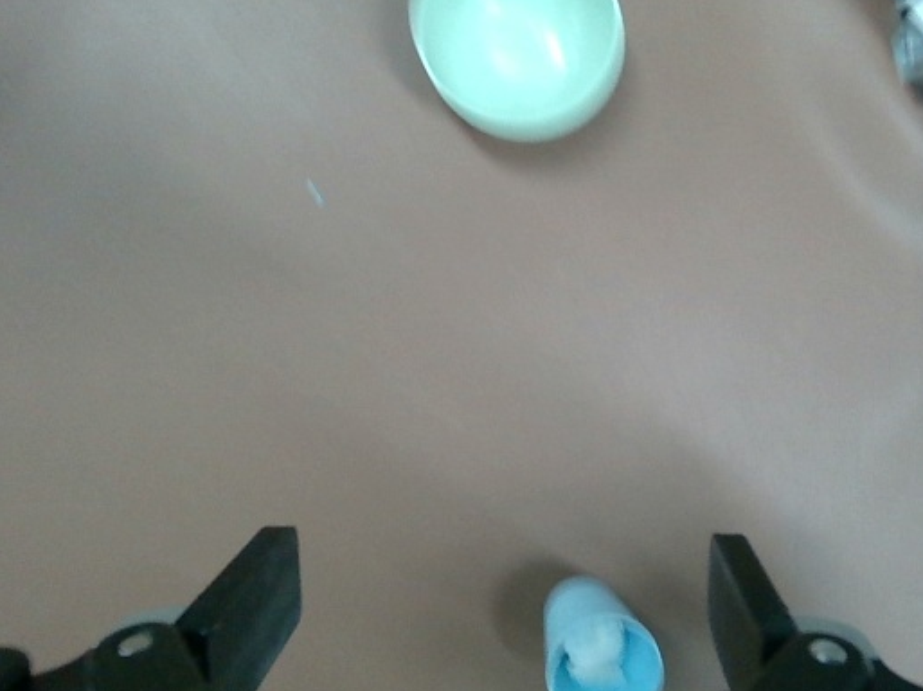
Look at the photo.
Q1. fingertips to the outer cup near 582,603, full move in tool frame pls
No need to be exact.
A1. Right by 3 centimeters; down by 17 centimeters; forward by 30 centimeters.

